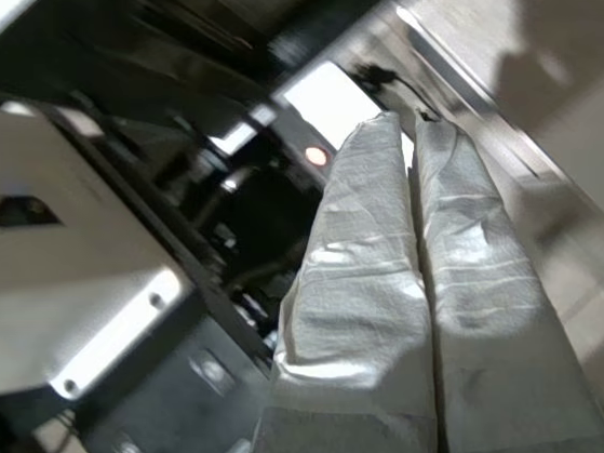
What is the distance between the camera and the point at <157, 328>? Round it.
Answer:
52 centimetres
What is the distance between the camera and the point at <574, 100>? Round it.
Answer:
42 centimetres
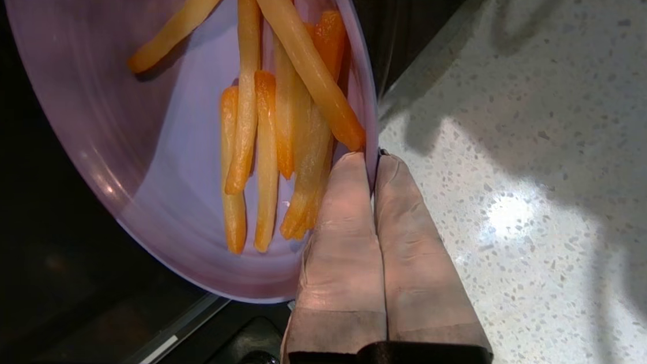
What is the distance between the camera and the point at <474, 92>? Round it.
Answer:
17 centimetres
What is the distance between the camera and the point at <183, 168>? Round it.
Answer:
21 centimetres
